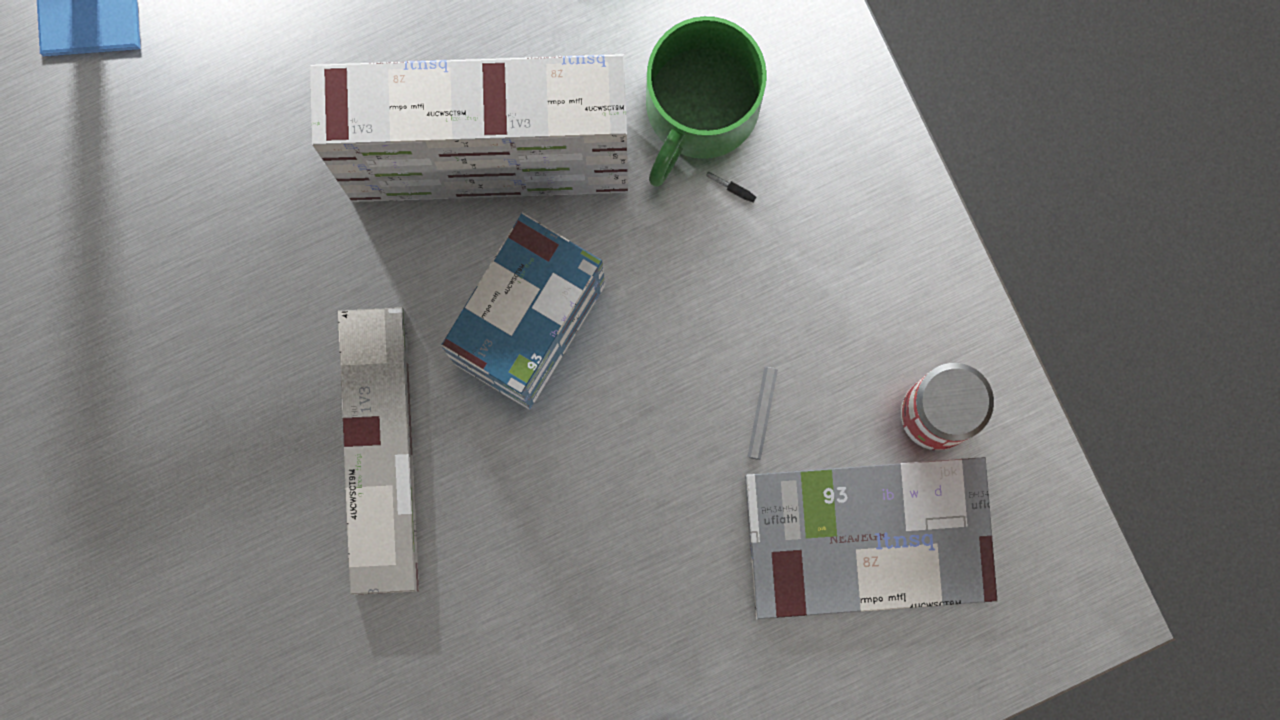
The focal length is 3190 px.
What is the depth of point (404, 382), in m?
2.255
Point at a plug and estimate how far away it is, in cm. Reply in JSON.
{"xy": [733, 188], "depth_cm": 229.8}
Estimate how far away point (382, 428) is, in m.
2.252
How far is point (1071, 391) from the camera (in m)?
3.009
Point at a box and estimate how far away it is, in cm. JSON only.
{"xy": [378, 451], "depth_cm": 225.1}
